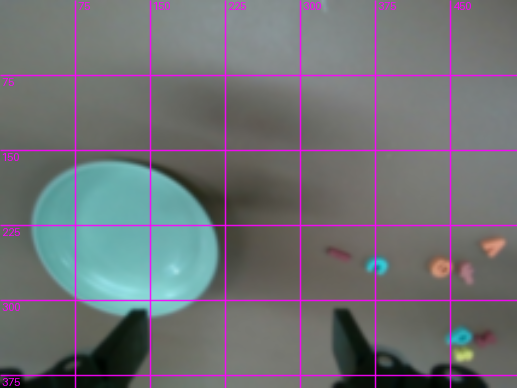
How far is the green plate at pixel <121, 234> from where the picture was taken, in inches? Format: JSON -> {"value_in": 14.1}
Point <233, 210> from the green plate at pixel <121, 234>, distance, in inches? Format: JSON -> {"value_in": 5.2}
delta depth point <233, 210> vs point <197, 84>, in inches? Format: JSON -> {"value_in": 2.1}
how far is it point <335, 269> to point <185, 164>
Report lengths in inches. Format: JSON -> {"value_in": 8.6}
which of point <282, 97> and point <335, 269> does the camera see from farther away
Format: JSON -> {"value": "point <335, 269>"}
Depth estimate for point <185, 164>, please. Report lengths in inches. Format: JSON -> {"value_in": 13.0}
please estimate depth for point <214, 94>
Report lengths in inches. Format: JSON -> {"value_in": 11.9}
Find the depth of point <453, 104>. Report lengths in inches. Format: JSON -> {"value_in": 12.2}
